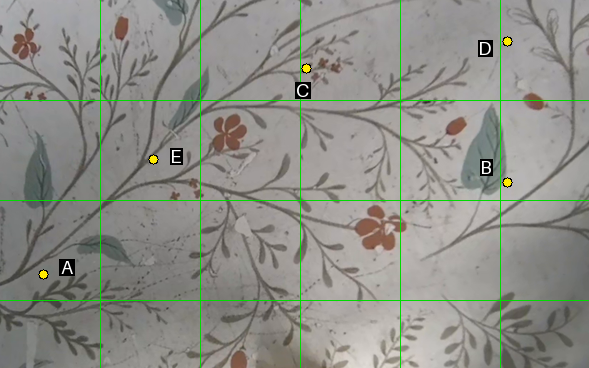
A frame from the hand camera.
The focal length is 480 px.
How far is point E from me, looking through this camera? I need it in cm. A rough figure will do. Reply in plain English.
Looks like 22 cm.

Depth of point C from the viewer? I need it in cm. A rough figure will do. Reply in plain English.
Depth: 22 cm.

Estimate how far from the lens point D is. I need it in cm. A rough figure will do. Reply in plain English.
Somewhere near 22 cm.

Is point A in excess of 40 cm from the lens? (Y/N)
N.

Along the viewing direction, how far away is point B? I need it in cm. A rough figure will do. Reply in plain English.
Depth: 21 cm.

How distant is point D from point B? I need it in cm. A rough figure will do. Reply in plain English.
Straight line: 5 cm.

